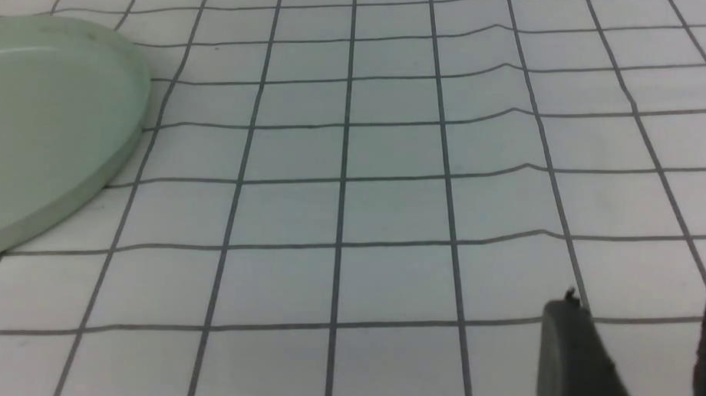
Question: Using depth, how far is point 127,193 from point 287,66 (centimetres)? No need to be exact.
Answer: 12 cm

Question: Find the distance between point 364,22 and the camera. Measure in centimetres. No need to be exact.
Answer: 42 cm

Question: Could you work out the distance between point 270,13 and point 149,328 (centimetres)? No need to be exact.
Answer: 23 cm

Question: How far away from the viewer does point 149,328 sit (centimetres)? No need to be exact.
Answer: 27 cm

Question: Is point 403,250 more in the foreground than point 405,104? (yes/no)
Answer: yes

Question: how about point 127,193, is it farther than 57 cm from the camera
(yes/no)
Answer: no

